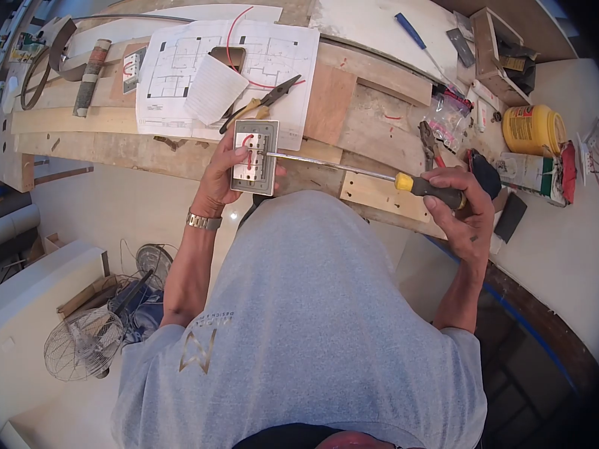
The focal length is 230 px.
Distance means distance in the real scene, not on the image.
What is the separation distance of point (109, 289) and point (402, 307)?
2487 mm

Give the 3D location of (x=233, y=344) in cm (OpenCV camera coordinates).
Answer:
(-6.2, 11.6, 19.3)

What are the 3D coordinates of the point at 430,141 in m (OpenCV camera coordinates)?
(0.304, -0.187, 0.441)

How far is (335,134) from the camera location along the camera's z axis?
0.44 metres

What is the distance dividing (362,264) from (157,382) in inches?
11.05

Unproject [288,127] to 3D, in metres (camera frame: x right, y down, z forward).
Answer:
(-0.019, -0.195, 0.435)

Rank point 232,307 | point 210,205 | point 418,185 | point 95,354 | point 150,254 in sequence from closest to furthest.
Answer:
point 232,307 < point 418,185 < point 210,205 < point 95,354 < point 150,254

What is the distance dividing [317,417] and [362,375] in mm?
53

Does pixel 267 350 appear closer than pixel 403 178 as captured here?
Yes

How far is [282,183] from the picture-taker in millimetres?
539

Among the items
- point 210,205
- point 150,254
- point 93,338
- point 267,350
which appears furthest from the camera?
point 150,254

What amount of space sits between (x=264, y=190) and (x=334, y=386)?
29.2cm

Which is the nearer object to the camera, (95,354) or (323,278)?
(323,278)

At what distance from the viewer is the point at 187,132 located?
1.454 ft

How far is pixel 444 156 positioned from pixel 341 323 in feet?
1.57

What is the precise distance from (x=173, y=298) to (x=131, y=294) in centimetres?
141.2

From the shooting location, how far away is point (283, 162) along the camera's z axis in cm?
52.4

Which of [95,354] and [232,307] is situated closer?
[232,307]

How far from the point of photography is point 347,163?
0.52 metres

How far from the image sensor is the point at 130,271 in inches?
63.81

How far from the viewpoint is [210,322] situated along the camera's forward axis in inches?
8.63

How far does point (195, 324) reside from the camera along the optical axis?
0.726ft

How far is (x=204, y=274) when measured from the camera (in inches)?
15.92
